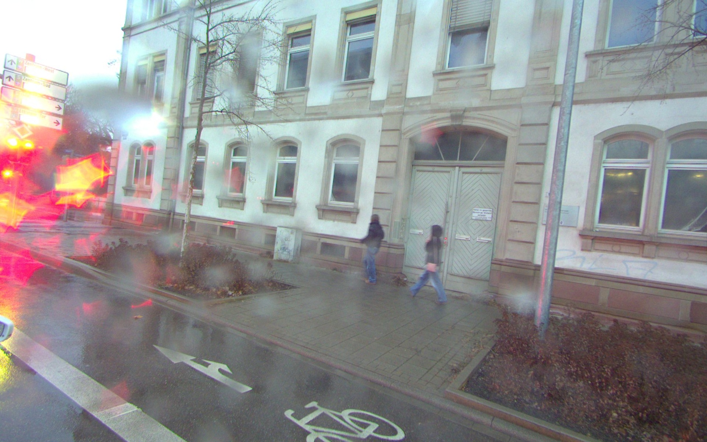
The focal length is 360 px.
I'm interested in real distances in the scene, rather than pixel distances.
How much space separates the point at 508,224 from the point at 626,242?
2207 mm

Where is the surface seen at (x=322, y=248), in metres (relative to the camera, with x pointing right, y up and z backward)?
(-1.02, -0.53, -11.17)

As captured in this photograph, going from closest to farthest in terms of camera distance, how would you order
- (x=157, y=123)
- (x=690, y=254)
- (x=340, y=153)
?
(x=690, y=254) → (x=340, y=153) → (x=157, y=123)

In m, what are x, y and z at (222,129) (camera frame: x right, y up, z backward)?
(-5.05, 3.74, -13.90)

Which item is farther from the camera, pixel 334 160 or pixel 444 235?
pixel 334 160

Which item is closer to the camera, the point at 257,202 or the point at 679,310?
the point at 679,310

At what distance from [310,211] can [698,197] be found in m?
9.12

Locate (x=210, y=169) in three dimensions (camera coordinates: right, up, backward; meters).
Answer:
(-5.63, 2.30, -14.17)

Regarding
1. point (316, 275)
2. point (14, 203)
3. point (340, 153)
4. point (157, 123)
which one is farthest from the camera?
point (14, 203)

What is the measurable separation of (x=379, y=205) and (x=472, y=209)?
2.45 metres

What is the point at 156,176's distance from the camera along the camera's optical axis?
15.8 m

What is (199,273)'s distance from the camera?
7.15 meters

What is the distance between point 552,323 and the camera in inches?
202

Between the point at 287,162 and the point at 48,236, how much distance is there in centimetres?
806

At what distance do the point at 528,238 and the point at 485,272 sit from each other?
4.63 feet

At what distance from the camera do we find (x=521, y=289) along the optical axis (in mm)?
8097

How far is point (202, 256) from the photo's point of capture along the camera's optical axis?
7.63m

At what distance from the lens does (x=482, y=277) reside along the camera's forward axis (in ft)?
29.8

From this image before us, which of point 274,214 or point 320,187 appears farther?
point 274,214

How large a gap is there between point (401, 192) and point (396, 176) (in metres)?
0.44

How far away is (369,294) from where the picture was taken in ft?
25.6

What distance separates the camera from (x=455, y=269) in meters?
9.44

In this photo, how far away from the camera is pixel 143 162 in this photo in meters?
16.6
